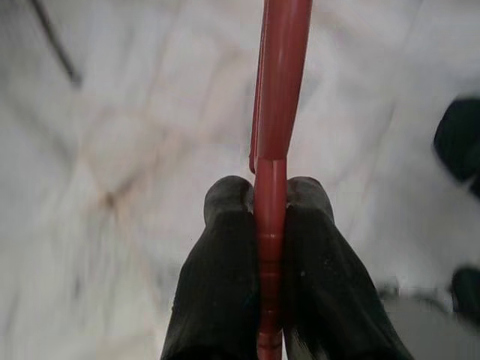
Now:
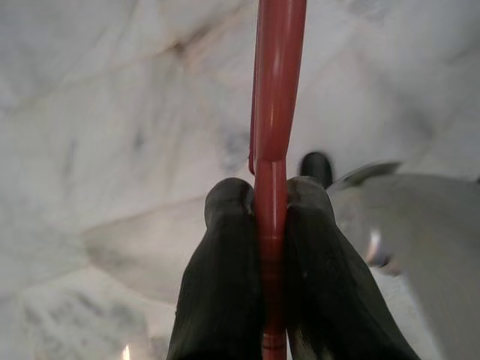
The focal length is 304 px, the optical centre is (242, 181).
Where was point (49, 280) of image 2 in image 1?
out of view
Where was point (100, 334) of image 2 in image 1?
out of view
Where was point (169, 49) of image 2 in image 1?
[102, 195]
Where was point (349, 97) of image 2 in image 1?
hidden
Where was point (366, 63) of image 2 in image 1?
hidden
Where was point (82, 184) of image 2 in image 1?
[24, 333]
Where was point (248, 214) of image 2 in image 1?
on the gripper
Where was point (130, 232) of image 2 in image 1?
out of view
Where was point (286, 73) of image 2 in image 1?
on the gripper
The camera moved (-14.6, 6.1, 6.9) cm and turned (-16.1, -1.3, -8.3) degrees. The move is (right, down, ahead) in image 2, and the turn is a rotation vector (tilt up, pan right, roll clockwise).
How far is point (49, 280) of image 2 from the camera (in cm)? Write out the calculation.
Match in image 1: out of view, so can't triangulate
Depth by eye ~ 76.2 cm
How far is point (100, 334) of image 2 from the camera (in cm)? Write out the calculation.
Match in image 1: out of view, so can't triangulate
Depth by eye ~ 72.7 cm
